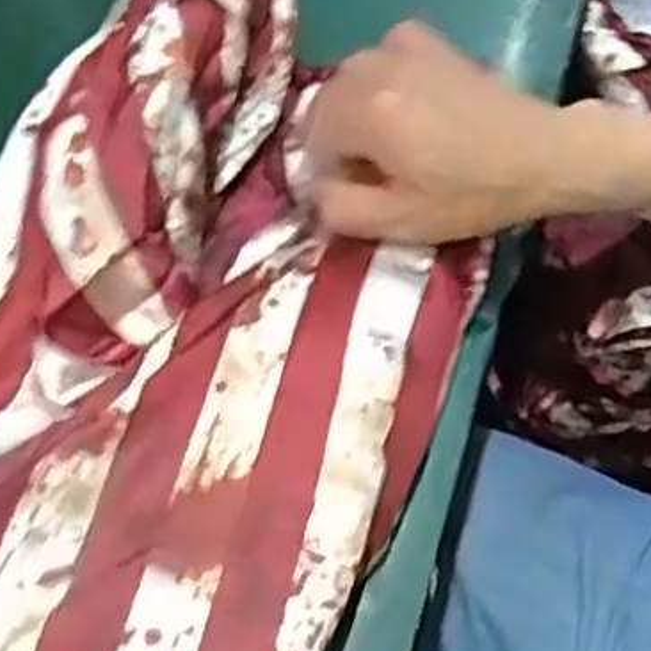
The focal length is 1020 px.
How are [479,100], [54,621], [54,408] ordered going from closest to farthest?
[54,621], [54,408], [479,100]

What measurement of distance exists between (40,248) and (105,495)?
0.373 ft

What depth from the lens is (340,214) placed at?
47.5 cm

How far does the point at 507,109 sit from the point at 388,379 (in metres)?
0.14

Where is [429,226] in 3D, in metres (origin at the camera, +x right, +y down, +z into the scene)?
(0.048, -0.046, 0.462)

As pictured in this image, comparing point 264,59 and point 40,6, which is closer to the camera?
point 264,59

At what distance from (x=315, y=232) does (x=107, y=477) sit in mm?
158

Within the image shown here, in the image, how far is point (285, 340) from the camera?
1.404 feet

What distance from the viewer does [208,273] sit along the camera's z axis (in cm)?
49.5

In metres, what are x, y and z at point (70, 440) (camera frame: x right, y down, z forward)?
(-0.088, 0.039, 0.382)

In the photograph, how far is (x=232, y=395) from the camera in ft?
1.34

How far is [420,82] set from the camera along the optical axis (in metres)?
0.45

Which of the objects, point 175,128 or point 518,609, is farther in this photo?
point 518,609

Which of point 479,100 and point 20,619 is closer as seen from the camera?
point 20,619

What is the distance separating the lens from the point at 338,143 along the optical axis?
0.46 m

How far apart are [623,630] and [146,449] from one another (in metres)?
0.30

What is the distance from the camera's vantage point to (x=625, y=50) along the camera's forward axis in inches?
29.50

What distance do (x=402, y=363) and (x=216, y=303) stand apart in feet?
0.27

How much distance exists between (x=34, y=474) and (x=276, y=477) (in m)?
0.08

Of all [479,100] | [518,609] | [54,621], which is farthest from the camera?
[518,609]

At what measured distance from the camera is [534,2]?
0.60 meters

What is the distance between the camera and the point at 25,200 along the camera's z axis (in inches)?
17.33

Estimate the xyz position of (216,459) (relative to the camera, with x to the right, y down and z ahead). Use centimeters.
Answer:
(-3.9, 4.9, 39.3)
